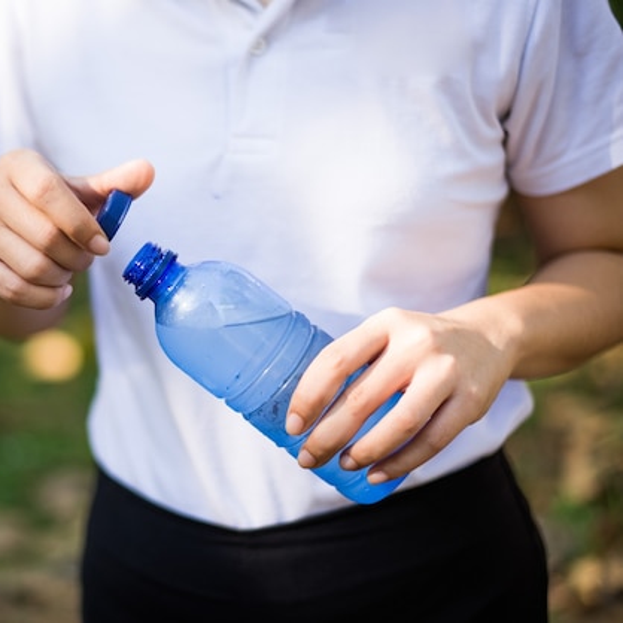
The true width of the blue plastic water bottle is 0.07 m.
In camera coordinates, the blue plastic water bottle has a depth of 0.96 m.
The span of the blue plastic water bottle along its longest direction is 0.20 m.
